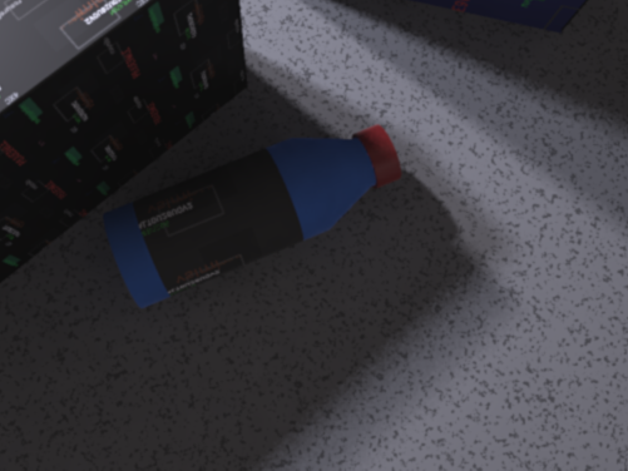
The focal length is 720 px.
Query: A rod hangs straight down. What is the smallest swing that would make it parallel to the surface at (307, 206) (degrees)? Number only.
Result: 56
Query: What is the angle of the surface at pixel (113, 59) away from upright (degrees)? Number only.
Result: 0
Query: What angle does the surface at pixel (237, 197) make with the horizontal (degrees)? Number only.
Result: 4
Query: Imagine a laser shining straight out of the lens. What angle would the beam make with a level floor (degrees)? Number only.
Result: 79
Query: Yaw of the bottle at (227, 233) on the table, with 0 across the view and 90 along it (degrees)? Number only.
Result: 24
